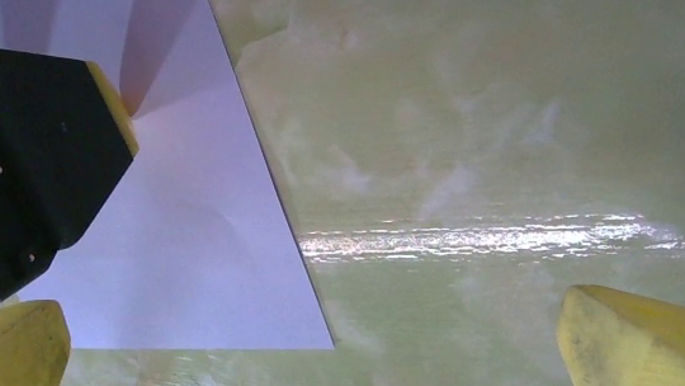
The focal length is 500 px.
Q1. How far apart sideways are the gripper tips and the paper near (187, 262), and in what direction? Measure in inches. Answer in JSON. Use signs: + is right.
A1. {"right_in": -2}

Q2. Estimate the camera's range to the paper near (187, 262). Measure in inches. Answer in JSON.
A2. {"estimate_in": 8}

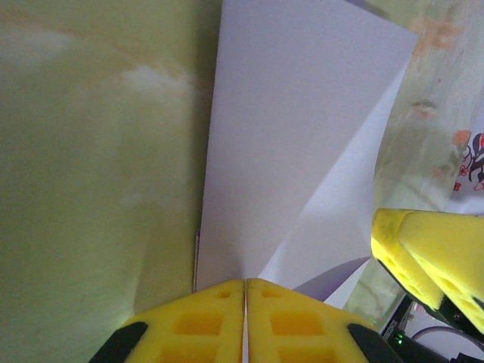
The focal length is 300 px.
Q3. Estimate the camera's range to the paper near (310, 71). Measure in inches. Answer in JSON.
A3. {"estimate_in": 3}

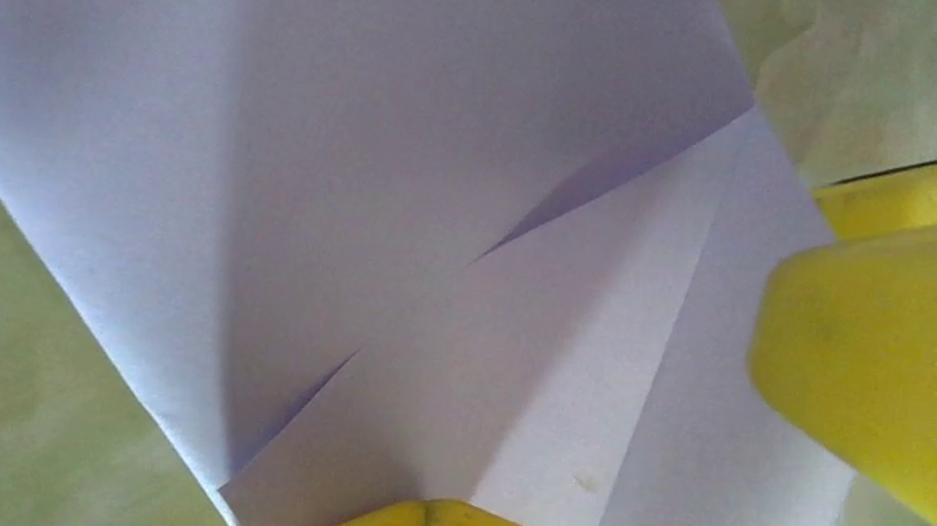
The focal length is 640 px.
Q4. Estimate the camera's range to the paper near (256, 125). Measure in inches. Answer in JSON.
A4. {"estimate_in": 3}

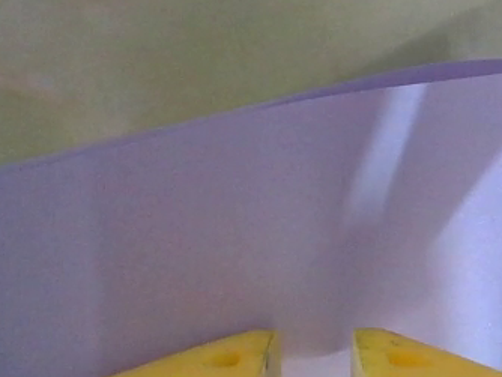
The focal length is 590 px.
Q5. Estimate the camera's range to the paper near (329, 211). Measure in inches. Answer in JSON.
A5. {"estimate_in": 3}

